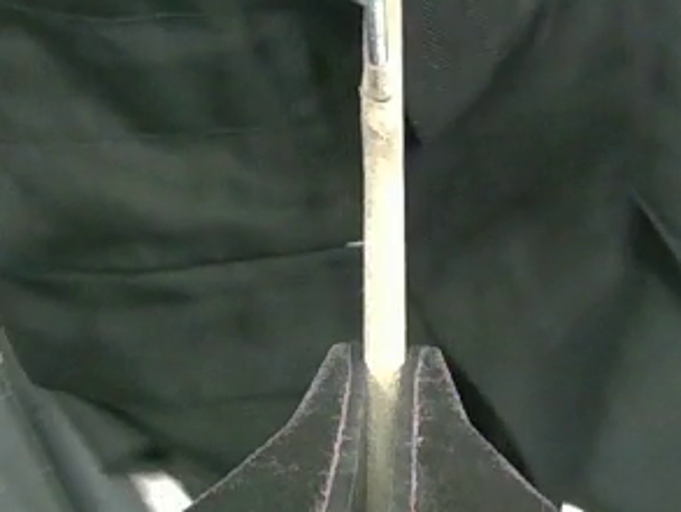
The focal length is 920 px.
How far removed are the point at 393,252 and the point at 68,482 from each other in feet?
0.90

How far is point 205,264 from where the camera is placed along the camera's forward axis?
1.081ft

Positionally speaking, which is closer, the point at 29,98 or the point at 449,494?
the point at 449,494

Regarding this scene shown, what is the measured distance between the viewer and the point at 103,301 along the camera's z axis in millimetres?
335

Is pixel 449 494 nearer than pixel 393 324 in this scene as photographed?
Yes

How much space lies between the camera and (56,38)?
0.29 metres

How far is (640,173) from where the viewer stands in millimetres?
364

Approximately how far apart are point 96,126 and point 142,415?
0.367ft

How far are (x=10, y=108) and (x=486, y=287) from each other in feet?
0.56

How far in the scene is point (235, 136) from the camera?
1.034ft

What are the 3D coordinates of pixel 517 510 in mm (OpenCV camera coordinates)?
(16, 23, 81)

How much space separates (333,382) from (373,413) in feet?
0.04

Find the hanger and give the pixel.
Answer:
[384, 222]

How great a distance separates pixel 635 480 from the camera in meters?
0.36

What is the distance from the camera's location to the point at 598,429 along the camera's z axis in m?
0.36

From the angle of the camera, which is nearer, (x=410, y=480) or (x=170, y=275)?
(x=410, y=480)

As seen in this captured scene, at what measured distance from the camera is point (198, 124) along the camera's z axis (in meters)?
0.31

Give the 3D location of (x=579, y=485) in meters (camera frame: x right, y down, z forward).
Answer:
(0.095, 0.091, 0.354)
